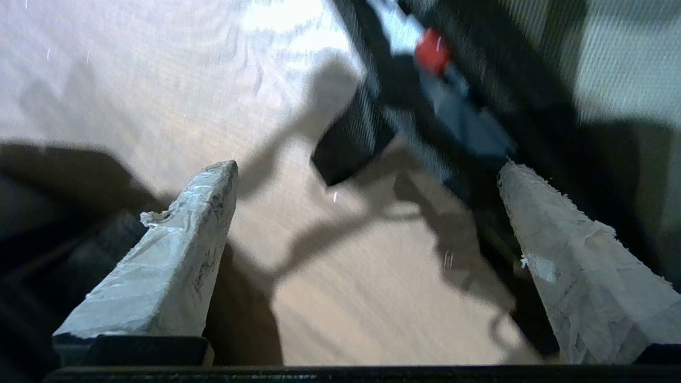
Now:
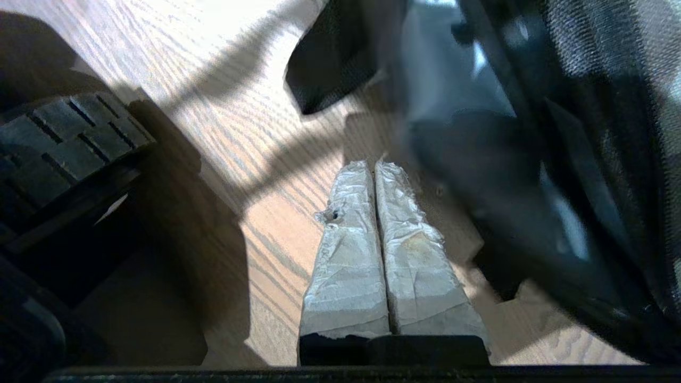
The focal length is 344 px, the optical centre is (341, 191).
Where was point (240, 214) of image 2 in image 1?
[269, 296]
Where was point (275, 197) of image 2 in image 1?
[299, 280]
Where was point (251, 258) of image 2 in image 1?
[284, 336]
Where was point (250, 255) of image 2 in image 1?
[283, 333]
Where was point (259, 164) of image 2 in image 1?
[282, 252]
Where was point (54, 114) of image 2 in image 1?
[113, 237]
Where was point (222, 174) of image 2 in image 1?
[251, 263]
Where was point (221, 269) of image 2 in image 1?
[257, 349]
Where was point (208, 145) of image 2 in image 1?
[238, 239]
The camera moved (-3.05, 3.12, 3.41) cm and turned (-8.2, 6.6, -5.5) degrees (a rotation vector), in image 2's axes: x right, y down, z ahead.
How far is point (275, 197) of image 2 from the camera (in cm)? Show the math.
Same point in image 1: (299, 280)
Lens distortion: small
Corrected for the turn = (299, 280) rotated by (8.2, -6.6, 5.5) degrees = (254, 224)
Disparity in y = 224 - 197 = 27 px
Pixels from centre = 224 - 191 = 33 px
Depth = (focal length * move down - pixels from centre * move ahead) / disparity = (344 * 3.12 - 33 * 3.41) / 27 = (1073.28 - 112.53) / 27 = 960.75 / 27 = 35.6 cm
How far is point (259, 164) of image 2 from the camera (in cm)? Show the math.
Same point in image 1: (282, 252)
Lens distortion: small
Corrected for the turn = (282, 252) rotated by (8.2, -6.6, 5.5) degrees = (238, 195)
Disparity in y = 195 - 164 = 31 px
Pixels from centre = 195 - 191 = 4 px
Depth = (focal length * move down - pixels from centre * move ahead) / disparity = (344 * 3.12 - 4 * 3.41) / 31 = (1073.28 - 13.64) / 31 = 1059.64 / 31 = 34.2 cm
